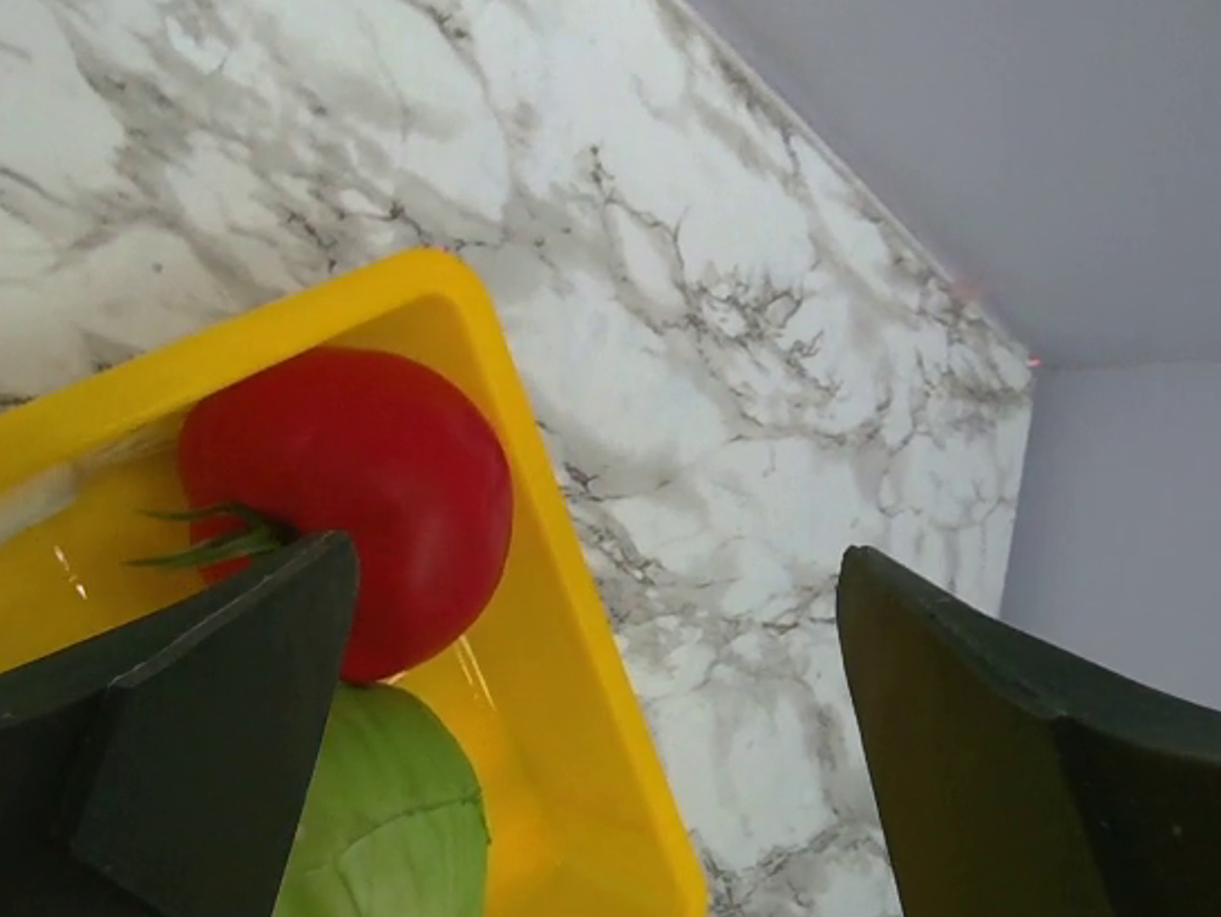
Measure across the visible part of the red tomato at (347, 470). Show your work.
Actual size ≈ 7.3 cm
Endpoints: (262, 372), (474, 618)
Size in the image = sqrt((474 - 262)^2 + (618 - 372)^2) = 325 px
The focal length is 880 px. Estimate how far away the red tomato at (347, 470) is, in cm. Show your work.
Depth = focal length * actual size / size in the image = 880 * 7.3 / 325 = 19.8 cm
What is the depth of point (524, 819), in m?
0.319
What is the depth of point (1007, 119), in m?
0.409
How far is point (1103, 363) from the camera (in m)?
0.658
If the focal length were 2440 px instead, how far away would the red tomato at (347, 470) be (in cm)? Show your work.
Depth = focal length * actual size / size in the image = 2440 * 7.3 / 325 = 54.8 cm
